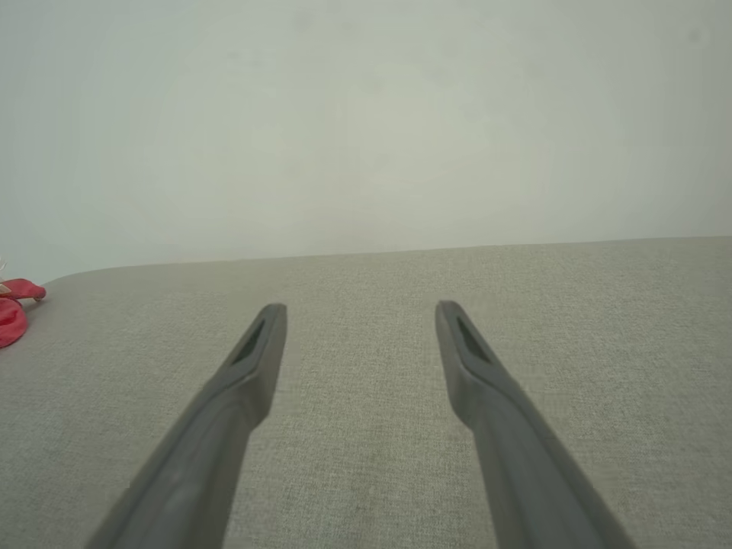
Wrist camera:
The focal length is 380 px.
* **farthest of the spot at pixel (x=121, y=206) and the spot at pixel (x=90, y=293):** spot at pixel (x=121, y=206)
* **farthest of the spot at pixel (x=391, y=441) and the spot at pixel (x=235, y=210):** spot at pixel (x=235, y=210)
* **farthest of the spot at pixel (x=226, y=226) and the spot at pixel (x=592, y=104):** spot at pixel (x=226, y=226)
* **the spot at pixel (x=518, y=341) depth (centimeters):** 26.8
